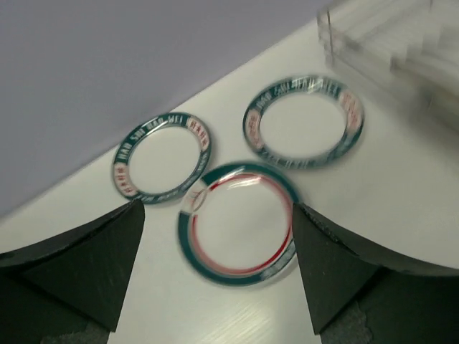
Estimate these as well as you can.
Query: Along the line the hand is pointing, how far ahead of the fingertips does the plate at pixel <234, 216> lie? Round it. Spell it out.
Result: fifteen centimetres
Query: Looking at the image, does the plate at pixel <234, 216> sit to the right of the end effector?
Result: yes
